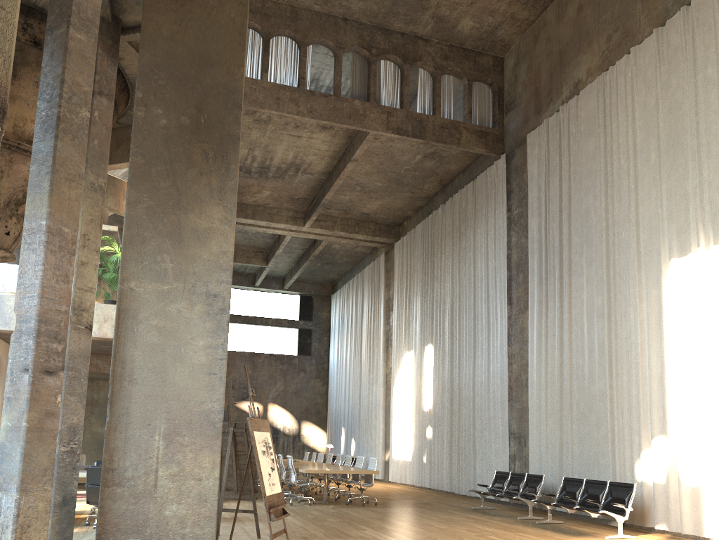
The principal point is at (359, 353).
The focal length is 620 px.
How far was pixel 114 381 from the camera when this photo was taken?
5930mm

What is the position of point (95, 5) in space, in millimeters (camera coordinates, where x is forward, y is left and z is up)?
(5756, 2459, 3238)

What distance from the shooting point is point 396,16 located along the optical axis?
14931mm

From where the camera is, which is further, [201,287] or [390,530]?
[390,530]

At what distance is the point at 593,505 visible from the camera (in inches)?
402

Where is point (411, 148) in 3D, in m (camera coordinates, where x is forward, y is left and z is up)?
(16.88, -1.43, 5.61)

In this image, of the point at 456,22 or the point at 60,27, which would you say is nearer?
the point at 60,27

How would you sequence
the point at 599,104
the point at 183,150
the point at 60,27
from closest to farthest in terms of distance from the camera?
the point at 60,27 < the point at 183,150 < the point at 599,104

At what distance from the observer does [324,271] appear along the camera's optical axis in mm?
29261

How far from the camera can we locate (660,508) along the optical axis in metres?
9.98

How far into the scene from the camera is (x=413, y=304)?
2067 centimetres

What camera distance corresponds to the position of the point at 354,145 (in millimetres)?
16217

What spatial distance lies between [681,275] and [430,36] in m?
9.47

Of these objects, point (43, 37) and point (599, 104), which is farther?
point (599, 104)

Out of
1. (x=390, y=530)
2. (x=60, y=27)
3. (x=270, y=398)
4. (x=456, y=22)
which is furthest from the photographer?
(x=270, y=398)

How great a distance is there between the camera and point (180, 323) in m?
6.20

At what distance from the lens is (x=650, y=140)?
35.5 feet

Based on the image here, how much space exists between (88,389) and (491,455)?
19492mm

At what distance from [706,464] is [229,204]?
25.6 ft

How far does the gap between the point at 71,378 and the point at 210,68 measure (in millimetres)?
3711

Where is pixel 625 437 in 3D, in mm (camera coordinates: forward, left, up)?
(10839, -4681, -1476)

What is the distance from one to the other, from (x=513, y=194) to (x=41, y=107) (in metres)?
12.1

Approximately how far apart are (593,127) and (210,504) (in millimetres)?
10621
